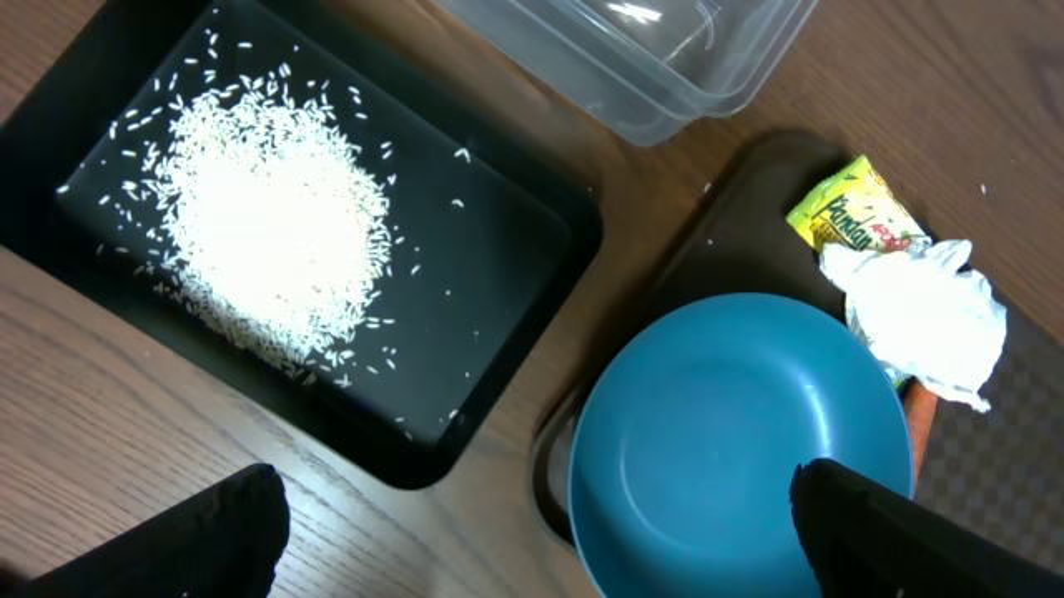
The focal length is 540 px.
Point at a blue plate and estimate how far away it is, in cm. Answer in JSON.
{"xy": [743, 391], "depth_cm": 34.1}
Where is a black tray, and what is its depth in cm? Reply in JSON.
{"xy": [504, 249], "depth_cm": 32.5}
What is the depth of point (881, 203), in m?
0.328
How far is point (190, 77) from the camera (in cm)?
30.2
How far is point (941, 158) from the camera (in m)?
0.375
